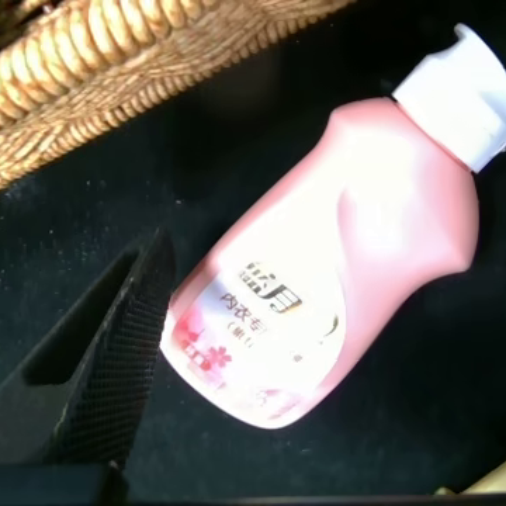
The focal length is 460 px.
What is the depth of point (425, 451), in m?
0.159
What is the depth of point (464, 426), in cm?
15.3
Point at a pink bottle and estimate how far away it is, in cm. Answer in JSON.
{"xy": [361, 226], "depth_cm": 10.9}
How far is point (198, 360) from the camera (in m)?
0.125
